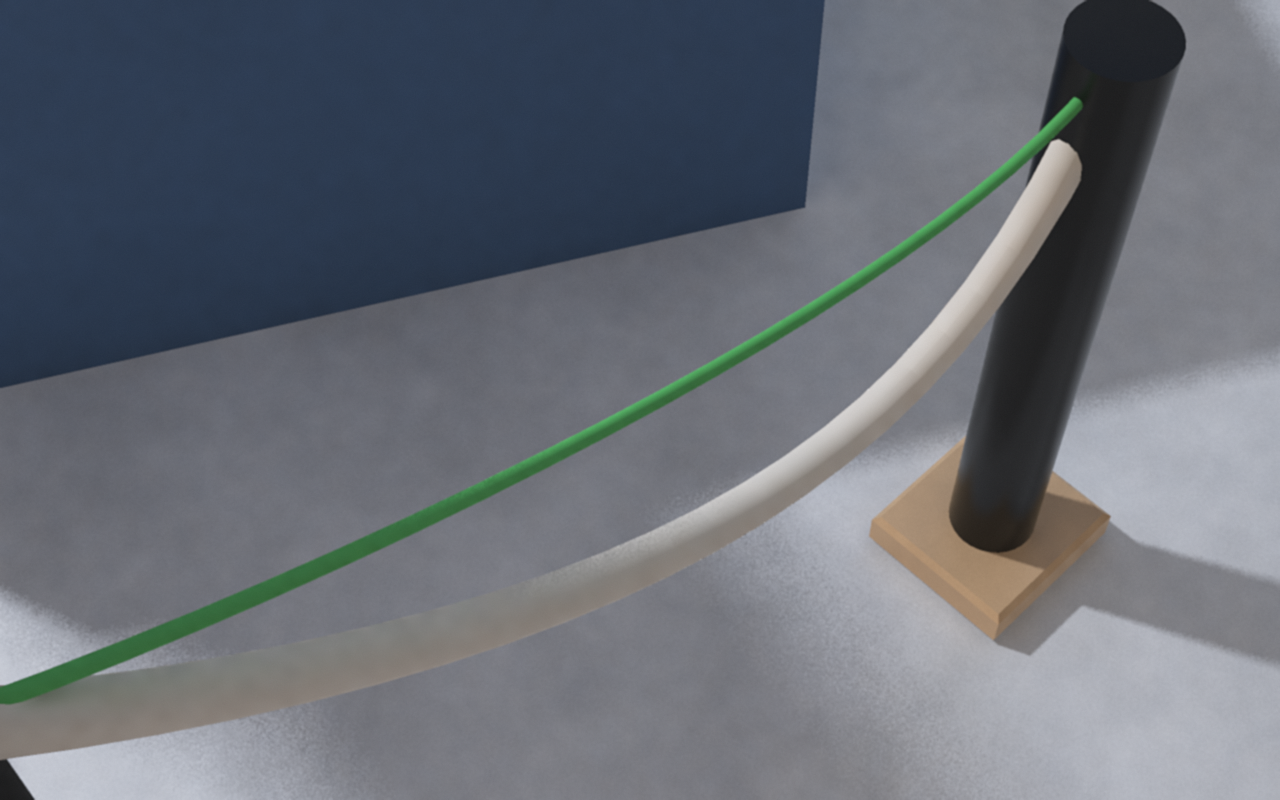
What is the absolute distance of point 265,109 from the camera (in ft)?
2.031

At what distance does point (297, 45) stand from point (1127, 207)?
26.2 centimetres

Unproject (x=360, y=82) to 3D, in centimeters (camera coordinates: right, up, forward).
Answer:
(-9.0, 10.2, 62.1)

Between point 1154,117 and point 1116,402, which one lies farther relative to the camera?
point 1116,402

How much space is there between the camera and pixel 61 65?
1.907ft

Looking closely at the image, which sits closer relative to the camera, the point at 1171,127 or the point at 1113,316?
the point at 1113,316

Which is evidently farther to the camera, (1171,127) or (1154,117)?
(1171,127)

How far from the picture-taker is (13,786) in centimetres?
29.8

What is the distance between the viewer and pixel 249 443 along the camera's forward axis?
26.82 inches

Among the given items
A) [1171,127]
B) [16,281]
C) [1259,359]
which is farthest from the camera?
[1171,127]

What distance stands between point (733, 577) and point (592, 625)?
0.165ft

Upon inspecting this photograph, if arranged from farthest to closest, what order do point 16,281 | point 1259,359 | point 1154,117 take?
point 1259,359 > point 16,281 > point 1154,117

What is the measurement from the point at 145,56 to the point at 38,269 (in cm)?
10.2

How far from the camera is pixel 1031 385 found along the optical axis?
1.826 ft

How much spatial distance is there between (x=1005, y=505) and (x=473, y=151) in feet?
0.708

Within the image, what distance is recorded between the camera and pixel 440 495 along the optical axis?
0.668m

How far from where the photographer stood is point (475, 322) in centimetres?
71.0

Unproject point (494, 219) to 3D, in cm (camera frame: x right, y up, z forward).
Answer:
(-5.2, 6.5, 69.4)

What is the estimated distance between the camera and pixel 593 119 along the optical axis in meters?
0.666

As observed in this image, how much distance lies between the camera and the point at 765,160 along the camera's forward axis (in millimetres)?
709

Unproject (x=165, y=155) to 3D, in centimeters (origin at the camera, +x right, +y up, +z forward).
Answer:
(-15.3, 7.9, 62.4)

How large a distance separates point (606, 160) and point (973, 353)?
15.0cm

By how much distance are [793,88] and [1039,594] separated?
19.5 cm
